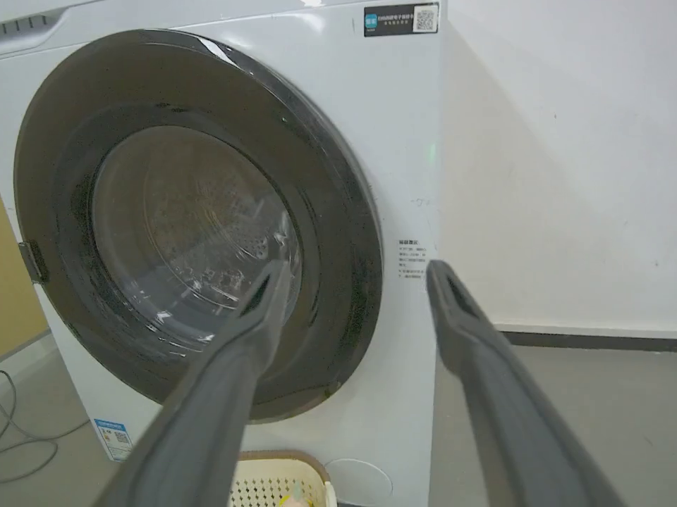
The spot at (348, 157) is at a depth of 34 cm.
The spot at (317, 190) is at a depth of 35 cm.
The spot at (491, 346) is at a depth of 8 cm.
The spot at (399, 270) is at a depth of 39 cm.
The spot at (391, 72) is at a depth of 32 cm.
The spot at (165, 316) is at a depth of 53 cm.
